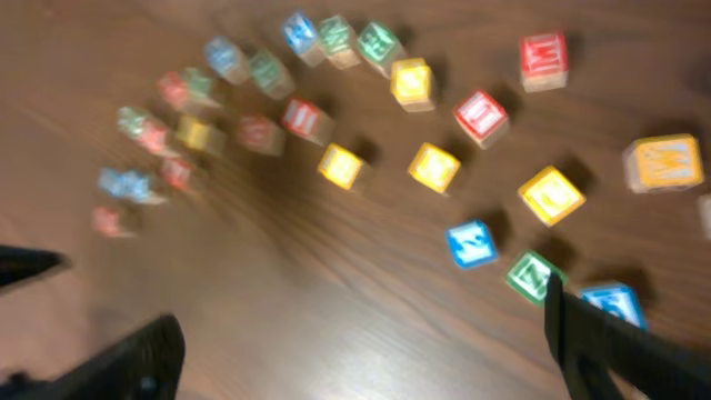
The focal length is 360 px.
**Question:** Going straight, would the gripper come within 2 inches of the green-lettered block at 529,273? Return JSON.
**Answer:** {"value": false}

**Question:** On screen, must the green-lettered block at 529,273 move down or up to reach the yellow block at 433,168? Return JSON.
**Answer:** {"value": "up"}

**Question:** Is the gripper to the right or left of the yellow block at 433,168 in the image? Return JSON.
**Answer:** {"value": "left"}

